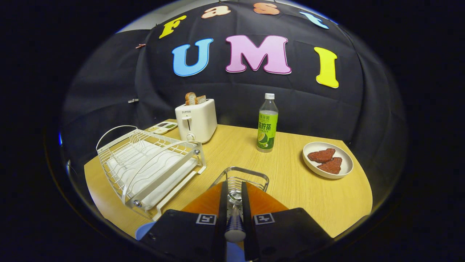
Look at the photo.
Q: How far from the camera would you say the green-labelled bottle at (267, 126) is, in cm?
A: That's 34.4 cm.
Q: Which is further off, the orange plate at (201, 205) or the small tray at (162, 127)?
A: The small tray sits farther back.
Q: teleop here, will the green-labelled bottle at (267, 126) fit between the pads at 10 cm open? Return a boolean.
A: true
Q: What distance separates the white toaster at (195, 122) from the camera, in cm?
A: It's roughly 39.3 cm from the lens.
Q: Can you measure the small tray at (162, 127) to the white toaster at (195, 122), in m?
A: It's about 0.325 m.
